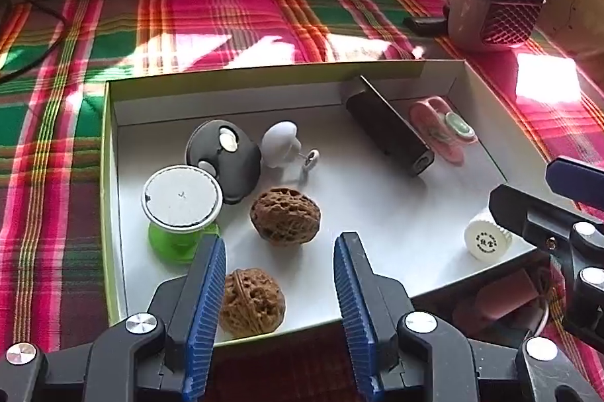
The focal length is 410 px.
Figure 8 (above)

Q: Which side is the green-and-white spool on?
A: left
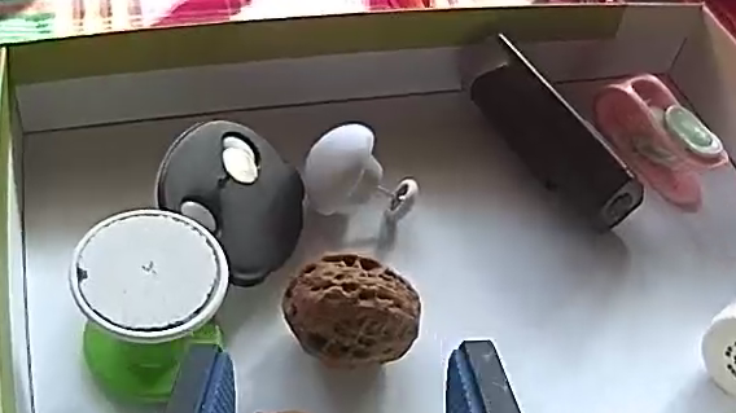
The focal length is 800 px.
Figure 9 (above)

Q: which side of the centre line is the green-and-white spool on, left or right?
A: left
